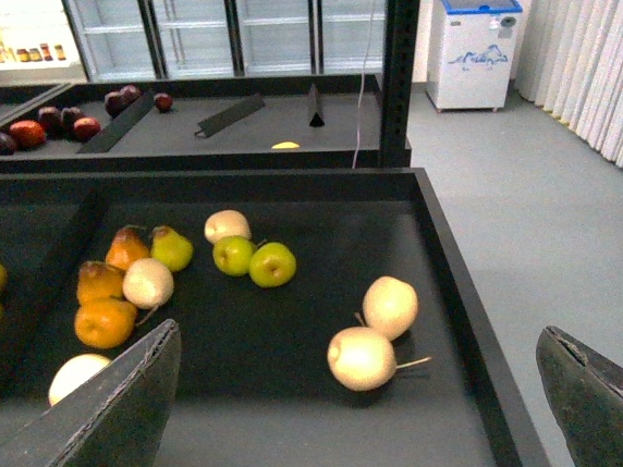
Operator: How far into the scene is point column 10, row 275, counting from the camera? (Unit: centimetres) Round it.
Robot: 78 centimetres
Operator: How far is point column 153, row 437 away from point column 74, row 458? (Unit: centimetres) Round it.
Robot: 2 centimetres
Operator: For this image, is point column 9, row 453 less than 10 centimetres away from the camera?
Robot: yes
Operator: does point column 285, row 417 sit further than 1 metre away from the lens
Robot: no
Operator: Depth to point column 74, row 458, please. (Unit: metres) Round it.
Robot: 0.06 metres
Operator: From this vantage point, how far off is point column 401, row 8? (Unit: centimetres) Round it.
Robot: 80 centimetres
